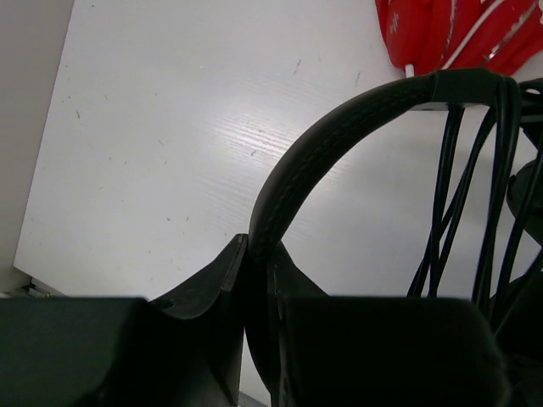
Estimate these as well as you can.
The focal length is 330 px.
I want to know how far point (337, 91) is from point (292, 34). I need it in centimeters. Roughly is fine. Looks like 8 centimeters.
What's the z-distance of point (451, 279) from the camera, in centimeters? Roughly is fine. Looks like 33 centimeters.
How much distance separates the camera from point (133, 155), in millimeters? The camera is 409 millimeters from point (133, 155).
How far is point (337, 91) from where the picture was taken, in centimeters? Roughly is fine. Around 34 centimeters.
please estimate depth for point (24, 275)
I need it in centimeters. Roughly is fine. Estimated at 48 centimeters.
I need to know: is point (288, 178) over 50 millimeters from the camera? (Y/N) Y
